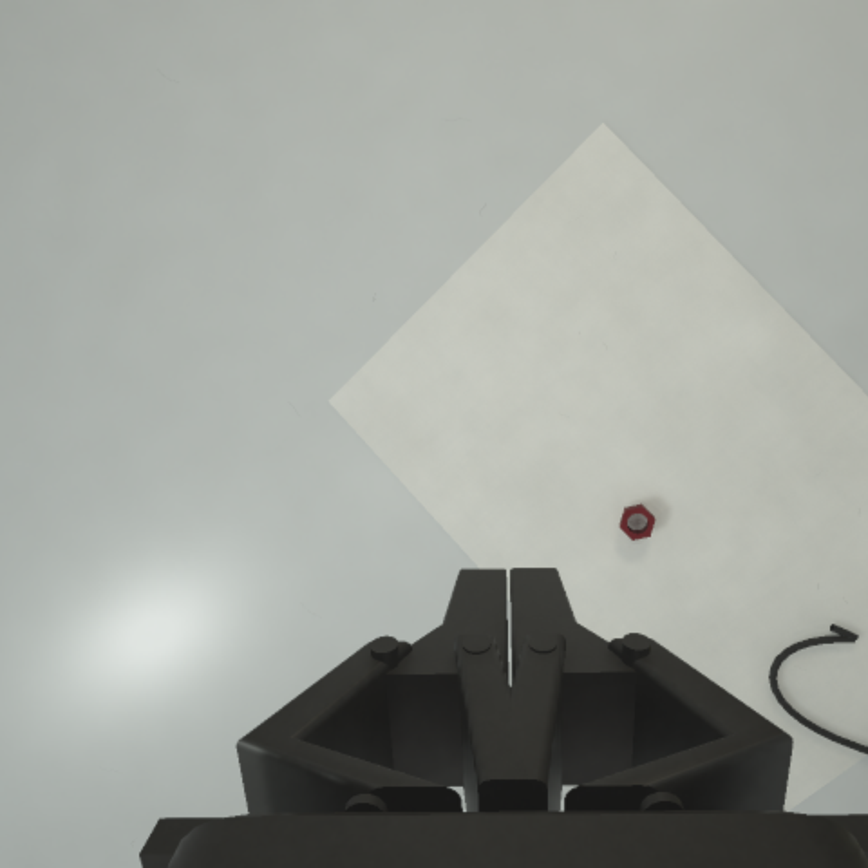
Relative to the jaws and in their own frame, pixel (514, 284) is 0.7 centimeters right, 4.0 centimeters up and 30.4 centimeters forward.
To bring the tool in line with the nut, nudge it right.
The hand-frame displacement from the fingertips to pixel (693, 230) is 11.3 centimeters right, 7.3 centimeters up and 29.5 centimeters forward.
